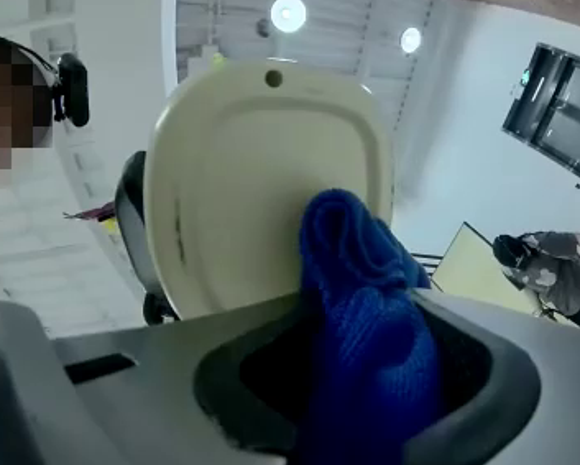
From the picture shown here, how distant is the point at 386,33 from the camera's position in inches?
161.64

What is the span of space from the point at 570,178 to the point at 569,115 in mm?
1182

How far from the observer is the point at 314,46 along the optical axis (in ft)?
13.52

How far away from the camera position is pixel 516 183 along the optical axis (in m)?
3.56

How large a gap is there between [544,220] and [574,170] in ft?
3.88

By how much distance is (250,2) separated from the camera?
10.492 ft

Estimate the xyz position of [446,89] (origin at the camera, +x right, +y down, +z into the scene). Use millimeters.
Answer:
(3573, -3333, 4390)

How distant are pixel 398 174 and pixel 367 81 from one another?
3.21 m

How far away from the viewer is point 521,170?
3.37m

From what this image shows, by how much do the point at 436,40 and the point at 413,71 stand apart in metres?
1.08

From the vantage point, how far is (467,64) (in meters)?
3.62

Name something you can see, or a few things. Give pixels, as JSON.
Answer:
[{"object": "blue cloth", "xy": [359, 355]}]

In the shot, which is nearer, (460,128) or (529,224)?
(529,224)

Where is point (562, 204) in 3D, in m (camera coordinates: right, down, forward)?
(4.854, -0.192, 2.776)

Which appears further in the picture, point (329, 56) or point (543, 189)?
point (329, 56)

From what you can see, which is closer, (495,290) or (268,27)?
(495,290)

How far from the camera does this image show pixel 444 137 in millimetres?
4929

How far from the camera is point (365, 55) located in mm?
4353
